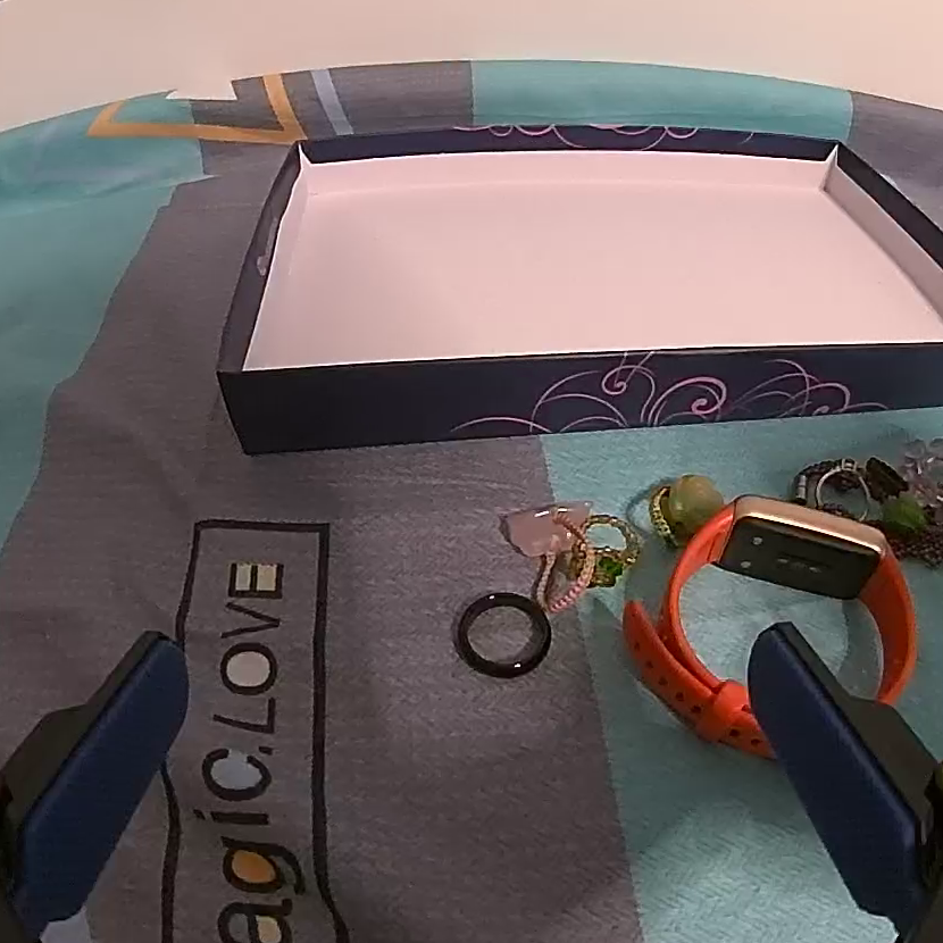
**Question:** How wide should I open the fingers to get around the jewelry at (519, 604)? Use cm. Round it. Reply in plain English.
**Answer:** Edge to edge, the jewelry at (519, 604) spans 2 cm.

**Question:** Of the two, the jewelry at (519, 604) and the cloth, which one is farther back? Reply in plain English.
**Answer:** Between the jewelry at (519, 604) and the cloth, the greater distance from the camera belongs to the jewelry.

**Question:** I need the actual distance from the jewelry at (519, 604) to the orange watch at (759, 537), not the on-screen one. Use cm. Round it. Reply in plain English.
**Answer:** Taking depth into account, the jewelry at (519, 604) and the orange watch at (759, 537) are 6 cm apart.

